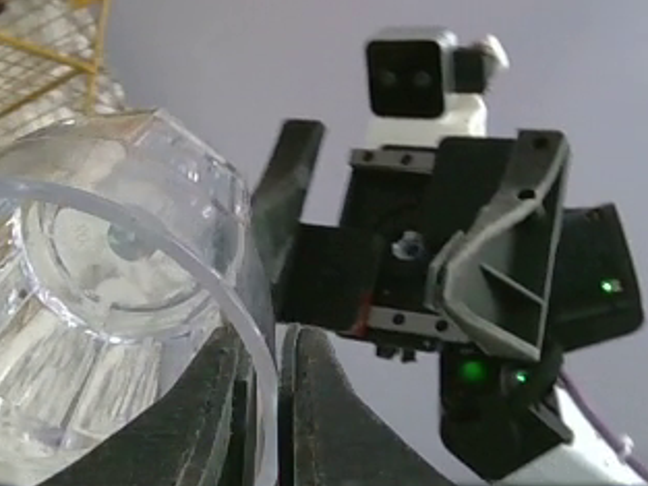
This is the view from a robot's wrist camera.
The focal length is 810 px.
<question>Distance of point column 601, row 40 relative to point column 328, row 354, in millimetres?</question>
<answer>Approximately 688 mm.</answer>
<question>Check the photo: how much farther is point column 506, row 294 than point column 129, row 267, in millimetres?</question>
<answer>Approximately 134 mm.</answer>
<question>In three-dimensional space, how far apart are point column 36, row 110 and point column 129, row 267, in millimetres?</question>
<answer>Approximately 549 mm.</answer>
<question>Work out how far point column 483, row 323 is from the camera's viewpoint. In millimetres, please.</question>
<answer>Approximately 301 mm.</answer>
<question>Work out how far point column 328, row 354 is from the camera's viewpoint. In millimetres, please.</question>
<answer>Approximately 124 mm.</answer>
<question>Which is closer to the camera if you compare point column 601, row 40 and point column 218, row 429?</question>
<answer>Point column 218, row 429.</answer>
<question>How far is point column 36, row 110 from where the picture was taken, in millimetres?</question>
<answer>Approximately 687 mm.</answer>
